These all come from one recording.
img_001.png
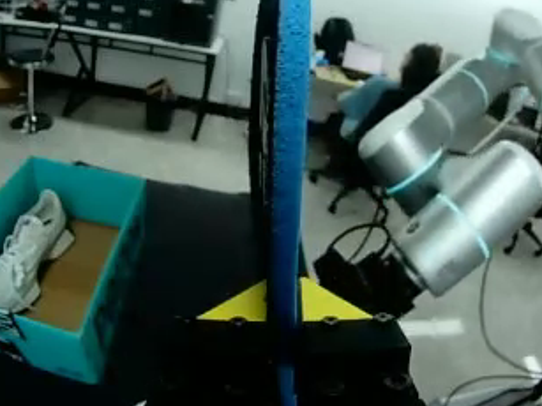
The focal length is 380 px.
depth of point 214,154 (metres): 2.8
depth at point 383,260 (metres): 0.4
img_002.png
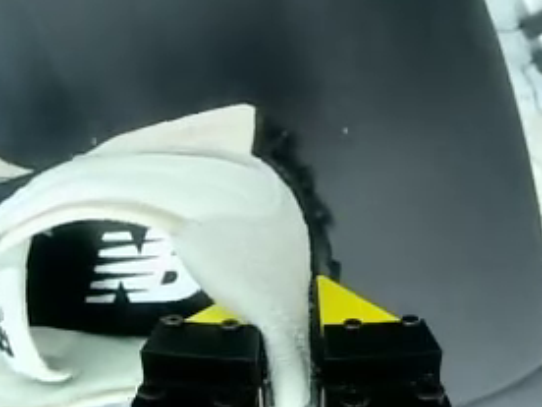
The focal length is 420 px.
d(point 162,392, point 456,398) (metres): 0.4
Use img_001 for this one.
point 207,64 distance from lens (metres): 2.9
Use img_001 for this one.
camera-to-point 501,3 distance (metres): 2.6
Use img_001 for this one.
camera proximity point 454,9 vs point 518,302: point 518,302
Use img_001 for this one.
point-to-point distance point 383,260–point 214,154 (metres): 2.5
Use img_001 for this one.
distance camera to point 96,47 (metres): 2.9
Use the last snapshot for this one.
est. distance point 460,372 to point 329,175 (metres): 0.2
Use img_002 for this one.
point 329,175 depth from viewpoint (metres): 0.3
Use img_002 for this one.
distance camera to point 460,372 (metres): 0.3
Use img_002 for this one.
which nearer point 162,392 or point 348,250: point 162,392
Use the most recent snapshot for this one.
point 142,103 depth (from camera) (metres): 0.3
